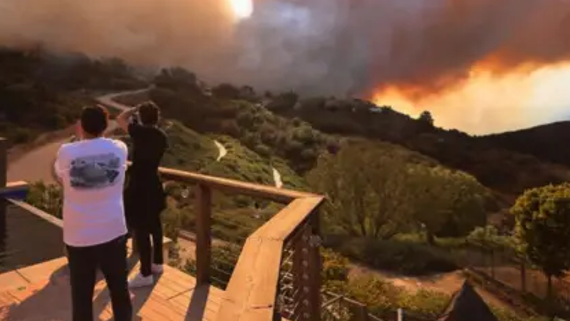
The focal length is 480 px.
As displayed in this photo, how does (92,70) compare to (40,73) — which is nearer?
(40,73)

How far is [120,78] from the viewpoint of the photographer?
72.2 meters

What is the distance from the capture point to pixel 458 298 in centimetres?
1293

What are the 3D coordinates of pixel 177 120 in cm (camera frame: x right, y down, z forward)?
(-1439, -542, 6285)

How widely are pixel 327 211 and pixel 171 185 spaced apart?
10361 mm

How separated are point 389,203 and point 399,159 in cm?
318

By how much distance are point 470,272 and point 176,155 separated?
25842 millimetres

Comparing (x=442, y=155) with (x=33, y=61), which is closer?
(x=33, y=61)

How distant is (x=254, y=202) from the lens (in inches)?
1623

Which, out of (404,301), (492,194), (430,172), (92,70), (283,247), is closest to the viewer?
(283,247)

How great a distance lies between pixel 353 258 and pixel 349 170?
232 inches

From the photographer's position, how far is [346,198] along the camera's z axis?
1235 inches

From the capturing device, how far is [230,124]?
70632 mm

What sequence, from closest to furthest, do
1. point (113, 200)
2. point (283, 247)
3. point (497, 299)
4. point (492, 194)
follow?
point (283, 247)
point (113, 200)
point (497, 299)
point (492, 194)

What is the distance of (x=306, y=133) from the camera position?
228 feet

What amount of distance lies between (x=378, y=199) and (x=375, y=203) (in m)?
0.31

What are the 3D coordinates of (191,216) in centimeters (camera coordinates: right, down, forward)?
(-504, 296, 2550)

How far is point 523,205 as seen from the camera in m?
25.5

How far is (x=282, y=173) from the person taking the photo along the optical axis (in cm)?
5464

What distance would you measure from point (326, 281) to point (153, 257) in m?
12.6

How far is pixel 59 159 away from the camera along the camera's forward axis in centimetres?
291

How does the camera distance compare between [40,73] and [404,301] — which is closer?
[404,301]

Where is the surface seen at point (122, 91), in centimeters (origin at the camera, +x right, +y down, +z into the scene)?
(-2480, -1058, 7063)
